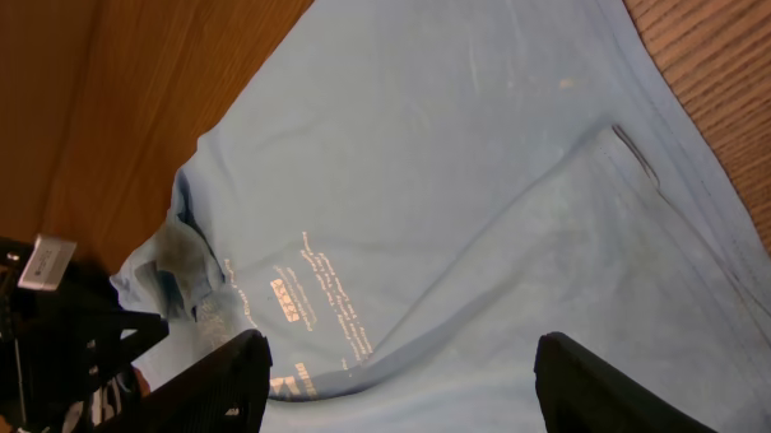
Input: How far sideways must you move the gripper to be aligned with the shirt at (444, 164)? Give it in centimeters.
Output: 2.5 cm right
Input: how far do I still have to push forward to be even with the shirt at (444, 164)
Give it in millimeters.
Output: 172 mm
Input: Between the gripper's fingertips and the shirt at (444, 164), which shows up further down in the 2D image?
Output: the gripper's fingertips
